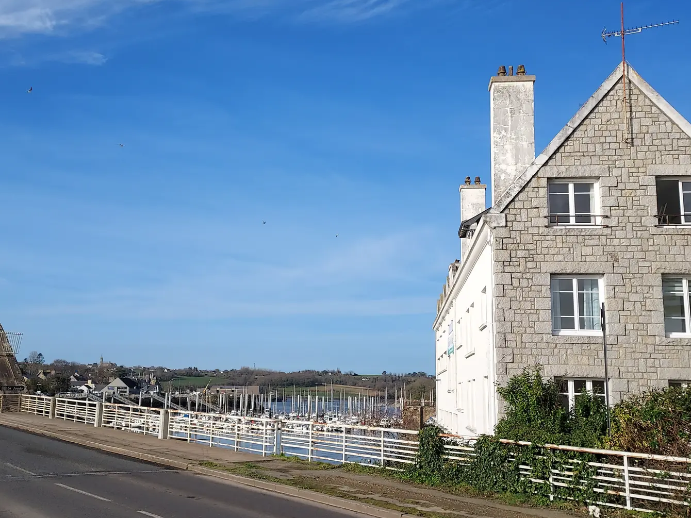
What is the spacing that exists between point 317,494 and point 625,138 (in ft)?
42.4

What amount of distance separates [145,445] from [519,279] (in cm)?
1537

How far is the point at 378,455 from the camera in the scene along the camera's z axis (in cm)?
2085

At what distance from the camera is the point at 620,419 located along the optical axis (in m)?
16.9

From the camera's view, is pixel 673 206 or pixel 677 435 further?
pixel 673 206

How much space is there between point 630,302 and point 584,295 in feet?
3.92

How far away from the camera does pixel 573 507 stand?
14.8 meters

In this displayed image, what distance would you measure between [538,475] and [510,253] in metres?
6.58

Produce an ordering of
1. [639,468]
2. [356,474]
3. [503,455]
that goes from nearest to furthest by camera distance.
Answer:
[639,468] → [503,455] → [356,474]

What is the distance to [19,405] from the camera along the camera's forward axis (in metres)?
45.3

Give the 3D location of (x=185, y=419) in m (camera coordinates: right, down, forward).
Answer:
(-6.71, 6.72, 30.06)

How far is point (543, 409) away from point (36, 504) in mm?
12154

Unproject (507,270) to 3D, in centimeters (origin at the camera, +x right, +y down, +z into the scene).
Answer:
(445, 33, 2014)

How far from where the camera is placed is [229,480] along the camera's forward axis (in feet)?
62.6

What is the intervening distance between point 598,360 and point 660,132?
6.69 m

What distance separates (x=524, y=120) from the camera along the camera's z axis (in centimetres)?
2267

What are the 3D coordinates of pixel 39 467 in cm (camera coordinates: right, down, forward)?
(-867, 590, 2013)

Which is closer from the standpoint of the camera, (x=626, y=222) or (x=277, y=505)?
(x=277, y=505)

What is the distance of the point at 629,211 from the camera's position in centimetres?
2047

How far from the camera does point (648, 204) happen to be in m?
20.5

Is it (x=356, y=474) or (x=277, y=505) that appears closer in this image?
(x=277, y=505)

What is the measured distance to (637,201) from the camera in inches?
808

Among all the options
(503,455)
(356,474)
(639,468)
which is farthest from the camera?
(356,474)
